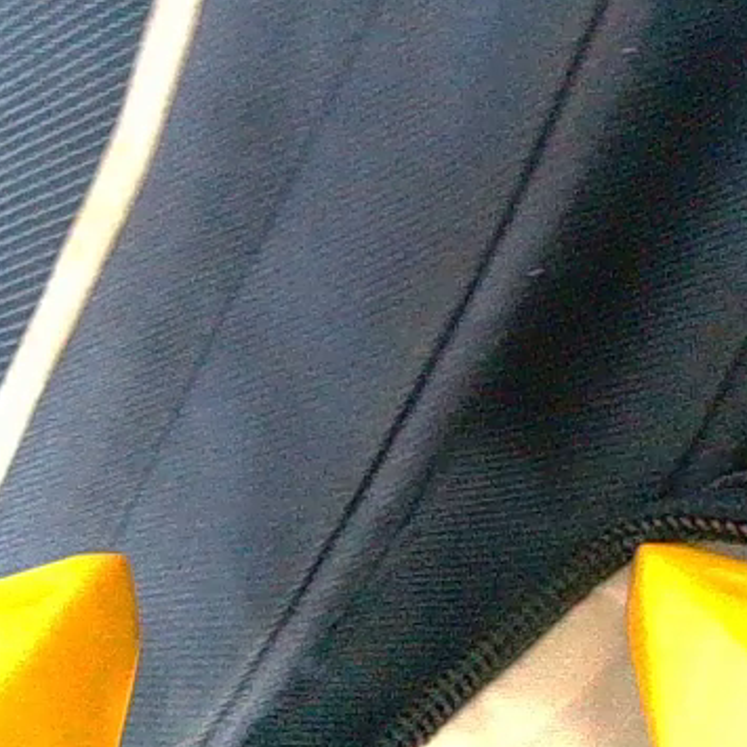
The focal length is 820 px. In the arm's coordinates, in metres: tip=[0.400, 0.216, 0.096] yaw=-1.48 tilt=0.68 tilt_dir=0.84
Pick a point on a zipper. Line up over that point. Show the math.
Zipper: pixel (611, 550)
Going straight down, the gripper lands at: (398, 579)
Gap right in the image: about 0.022 m
Gap up in the image: about 0.004 m
Image right, in the arm's axes = (cos(yaw), sin(yaw)) = (cos(-1.48), sin(-1.48)) = (0.091, -0.996)
Image up, in the arm's axes = (-sin(yaw), cos(yaw)) = (0.996, 0.091)
Move = gap right * image right + gap up * image up = 0.022 * (0.091, -0.996) + 0.004 * (0.996, 0.091) = (0.006, -0.022) m
Target = tip + move = (0.400, 0.216) + (0.006, -0.022) = (0.406, 0.194) m
Length of the move = sqrt(0.006^2 + (-0.022)^2) = 0.023 m
Lined up before the move (within 0.02 m)? 0.023 >= 0.02, so no
